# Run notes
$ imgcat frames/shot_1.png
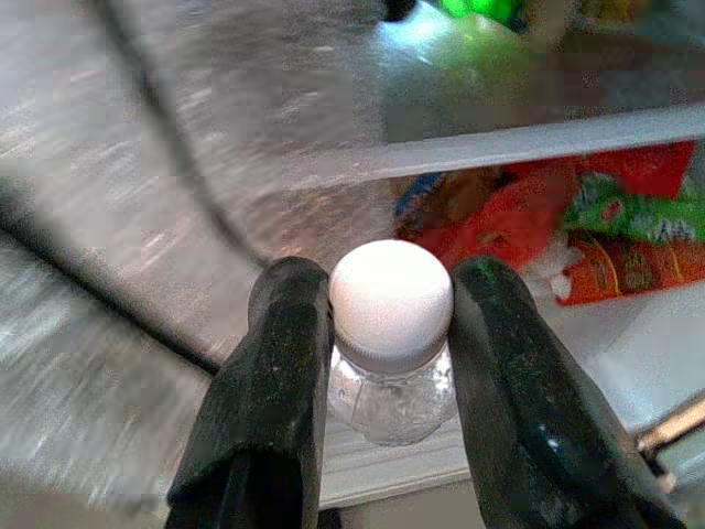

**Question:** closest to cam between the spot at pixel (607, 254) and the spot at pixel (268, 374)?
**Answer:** The spot at pixel (268, 374)

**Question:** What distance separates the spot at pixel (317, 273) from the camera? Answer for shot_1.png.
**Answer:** 9.0 centimetres

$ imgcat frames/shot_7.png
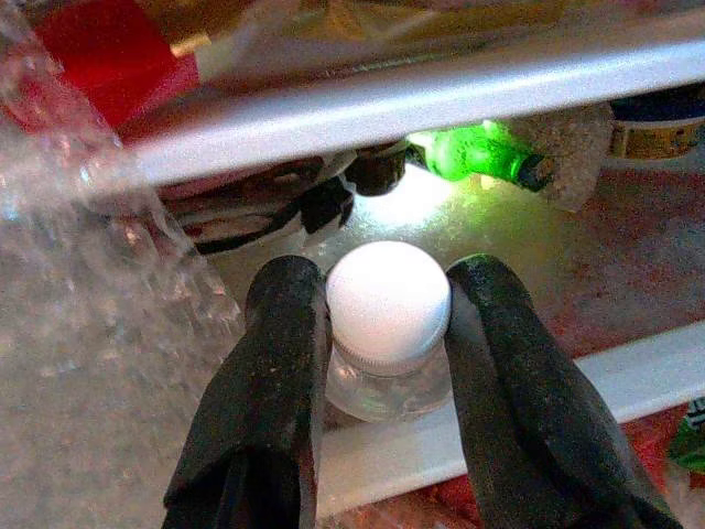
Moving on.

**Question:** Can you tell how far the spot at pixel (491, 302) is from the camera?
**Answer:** 7.9 centimetres

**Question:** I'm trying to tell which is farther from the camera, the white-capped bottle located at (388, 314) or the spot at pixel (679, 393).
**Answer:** The spot at pixel (679, 393)

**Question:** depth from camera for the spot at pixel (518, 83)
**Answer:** 11.3 centimetres

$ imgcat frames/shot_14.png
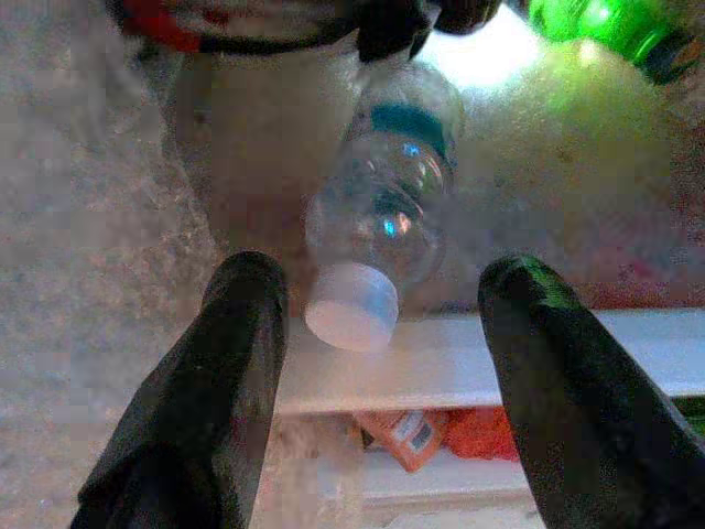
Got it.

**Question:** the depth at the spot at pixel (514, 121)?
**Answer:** 30.4 centimetres

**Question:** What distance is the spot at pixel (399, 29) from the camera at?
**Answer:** 27.5 centimetres

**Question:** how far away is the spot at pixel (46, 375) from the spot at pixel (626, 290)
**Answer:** 30.6 centimetres

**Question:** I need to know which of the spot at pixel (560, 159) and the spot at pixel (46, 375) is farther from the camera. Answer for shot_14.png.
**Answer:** The spot at pixel (560, 159)

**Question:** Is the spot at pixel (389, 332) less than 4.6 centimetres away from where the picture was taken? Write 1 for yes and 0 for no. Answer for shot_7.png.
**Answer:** 0

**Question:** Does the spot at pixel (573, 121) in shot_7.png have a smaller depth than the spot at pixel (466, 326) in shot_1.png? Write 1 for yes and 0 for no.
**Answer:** 0

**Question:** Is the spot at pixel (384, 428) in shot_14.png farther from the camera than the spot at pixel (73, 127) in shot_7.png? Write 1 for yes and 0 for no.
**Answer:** 1

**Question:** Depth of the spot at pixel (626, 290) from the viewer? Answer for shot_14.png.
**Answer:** 28.6 centimetres

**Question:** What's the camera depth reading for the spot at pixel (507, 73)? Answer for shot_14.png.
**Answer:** 31.7 centimetres

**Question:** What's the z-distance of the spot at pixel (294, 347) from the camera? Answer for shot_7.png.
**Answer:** 6.9 centimetres

